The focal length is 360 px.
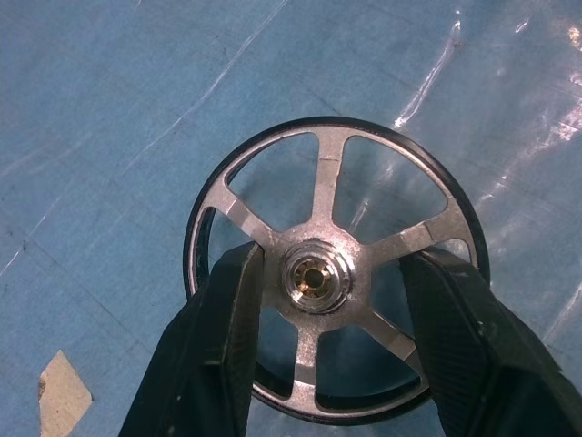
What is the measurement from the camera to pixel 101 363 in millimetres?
135

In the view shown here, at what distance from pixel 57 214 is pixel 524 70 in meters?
0.189

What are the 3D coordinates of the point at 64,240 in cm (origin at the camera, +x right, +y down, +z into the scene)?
(-9.7, 0.8, 14.8)

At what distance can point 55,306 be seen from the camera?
144mm

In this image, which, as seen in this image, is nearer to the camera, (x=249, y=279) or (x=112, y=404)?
(x=249, y=279)

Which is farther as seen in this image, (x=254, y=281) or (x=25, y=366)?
(x=25, y=366)

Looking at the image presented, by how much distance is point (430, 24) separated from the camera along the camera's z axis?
0.418 ft

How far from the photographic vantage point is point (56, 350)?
5.52 inches

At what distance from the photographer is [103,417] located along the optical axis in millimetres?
130

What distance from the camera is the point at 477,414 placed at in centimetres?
6.3

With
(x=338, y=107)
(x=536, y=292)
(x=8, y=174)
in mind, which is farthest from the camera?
(x=8, y=174)

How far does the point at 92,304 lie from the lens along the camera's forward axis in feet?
0.458

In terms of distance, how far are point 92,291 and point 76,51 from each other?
11.5 centimetres

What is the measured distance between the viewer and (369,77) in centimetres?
12.9

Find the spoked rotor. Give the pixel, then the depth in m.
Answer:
(319, 183), 0.097 m

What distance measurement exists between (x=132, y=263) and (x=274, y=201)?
62mm

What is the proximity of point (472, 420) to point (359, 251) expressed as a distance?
0.142 feet

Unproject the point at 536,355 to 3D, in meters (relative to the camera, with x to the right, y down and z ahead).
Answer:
(0.043, 0.023, 0.061)
